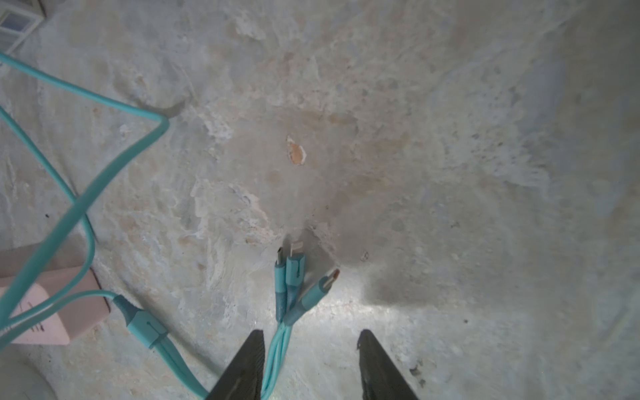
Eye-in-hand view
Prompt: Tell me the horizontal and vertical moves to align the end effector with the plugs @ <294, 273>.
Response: Move the gripper 9 millimeters left and 13 millimeters up.

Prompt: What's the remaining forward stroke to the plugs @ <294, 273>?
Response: Looks like 24 millimeters.

